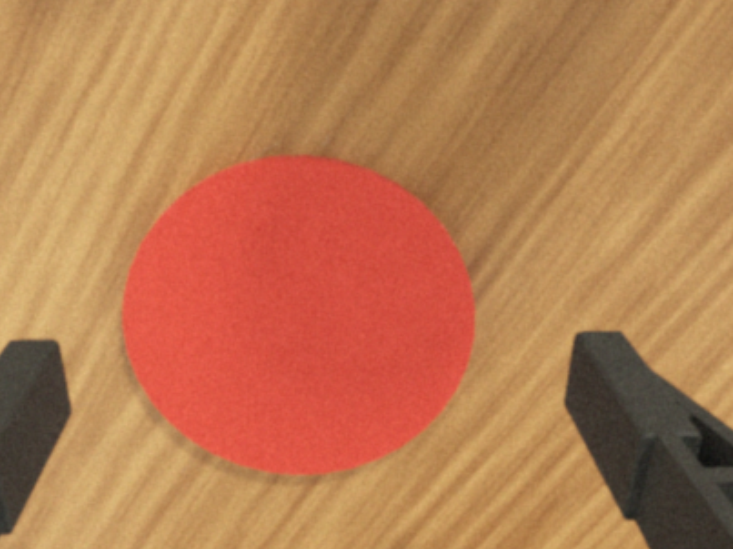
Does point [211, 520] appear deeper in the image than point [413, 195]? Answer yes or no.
yes
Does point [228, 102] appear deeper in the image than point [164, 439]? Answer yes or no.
no
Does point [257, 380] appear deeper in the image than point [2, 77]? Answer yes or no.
yes
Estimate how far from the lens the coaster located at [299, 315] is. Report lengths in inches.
8.0 inches
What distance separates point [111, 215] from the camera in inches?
7.7 inches
